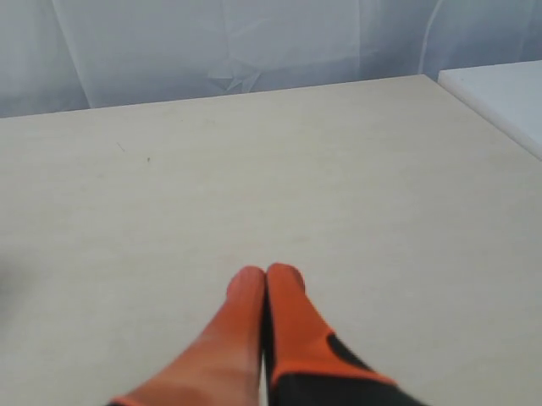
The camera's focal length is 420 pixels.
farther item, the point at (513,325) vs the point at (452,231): The point at (452,231)
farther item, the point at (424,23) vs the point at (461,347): The point at (424,23)
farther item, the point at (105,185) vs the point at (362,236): The point at (105,185)
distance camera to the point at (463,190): 43.3 centimetres
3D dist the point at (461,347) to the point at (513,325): 4.6 centimetres
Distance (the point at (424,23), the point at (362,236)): 49.7 centimetres
